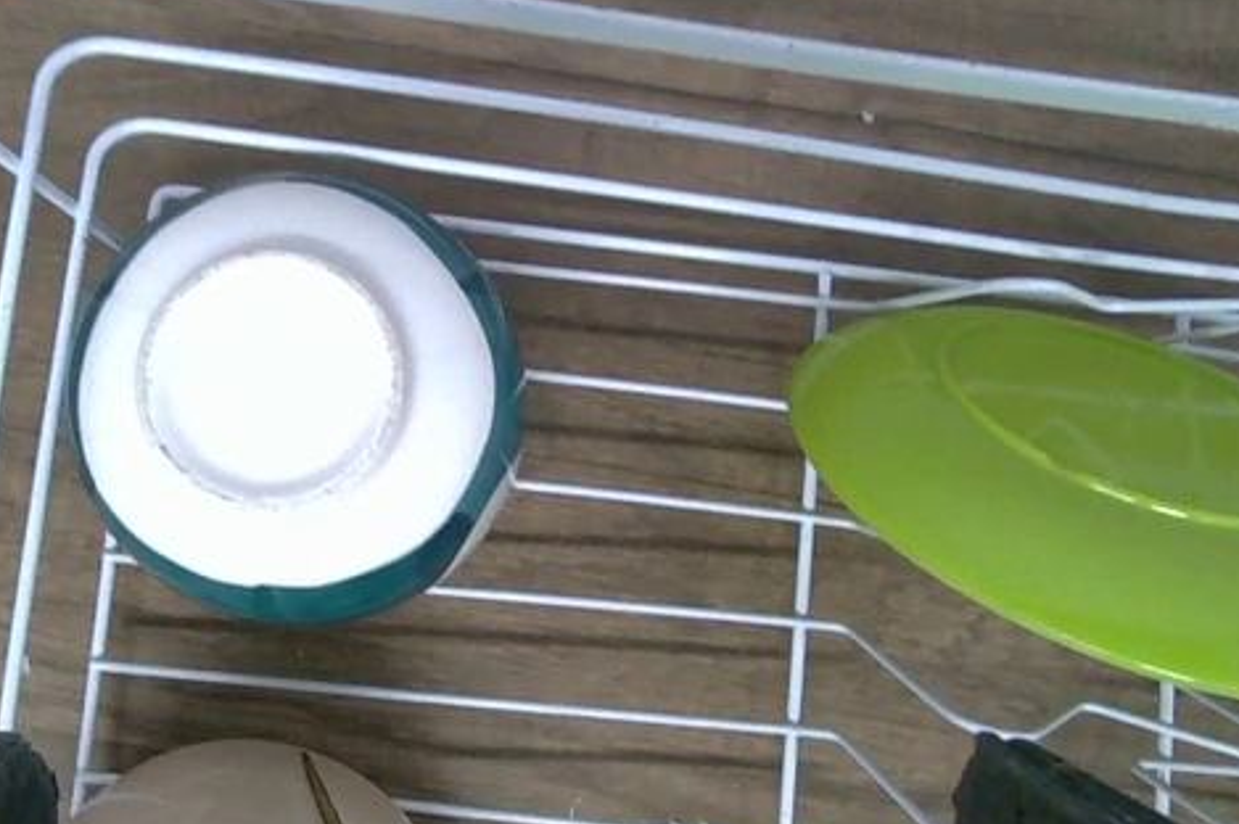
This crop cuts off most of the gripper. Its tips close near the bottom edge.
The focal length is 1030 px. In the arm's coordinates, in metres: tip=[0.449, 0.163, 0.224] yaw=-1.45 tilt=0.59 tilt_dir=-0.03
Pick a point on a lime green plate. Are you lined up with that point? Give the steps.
Lime green plate: pixel (1126, 500)
Going straight down, the gripper lands at: (434, 647)
Offset right in the image ≈ 0.133 m
Offset up in the image ≈ 0.035 m
Image right, in the arm's axes = (cos(yaw), sin(yaw)) = (cos(-1.45), sin(-1.45)) = (0.121, -0.993)
Image up, in the arm's axes = (-sin(yaw), cos(yaw)) = (0.993, 0.121)
Move = offset right × image right + offset up × image up = 0.133 × (0.121, -0.993) + 0.035 × (0.993, 0.121) = (0.051, -0.128) m
Goal = tip + move = (0.449, 0.163) + (0.051, -0.128) = (0.500, 0.035) m
Length of the move = √(0.051² + (-0.128)²) = 0.138 m
Lined up (within 0.02 m)? 0.138 ≥ 0.02, so no
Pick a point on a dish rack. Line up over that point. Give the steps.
Dish rack: pixel (545, 257)
Going straight down, the gripper lands at: (434, 647)
Offset right in the image ≈ 0.032 m
Offset up in the image ≈ 0.115 m
Image right, in the arm's axes = (cos(yaw), sin(yaw)) = (cos(-1.45), sin(-1.45)) = (0.121, -0.993)
Image up, in the arm's axes = (-sin(yaw), cos(yaw)) = (0.993, 0.121)
Move = offset right × image right + offset up × image up = 0.032 × (0.121, -0.993) + 0.115 × (0.993, 0.121) = (0.118, -0.018) m
Goal = tip + move = (0.449, 0.163) + (0.118, -0.018) = (0.567, 0.145) m
Length of the move = √(0.118² + (-0.018)²) = 0.119 m
Already lined up (within 0.02 m)? 0.119 ≥ 0.02, so no
